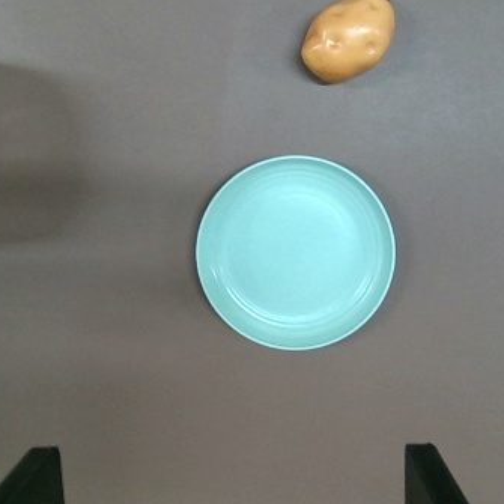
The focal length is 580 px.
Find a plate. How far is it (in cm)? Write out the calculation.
Position in the image: (294, 242)
Edge pixels: (196, 253), (394, 253)
Span in the image = 394 - 196 = 198 px
True span ≈ 19.8 cm
Distance = focal length · true span / span in the image = 580 · 19.8 / 198 = 58.0 cm
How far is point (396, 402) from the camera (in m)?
0.631
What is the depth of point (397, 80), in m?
0.568
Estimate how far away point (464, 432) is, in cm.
63.5
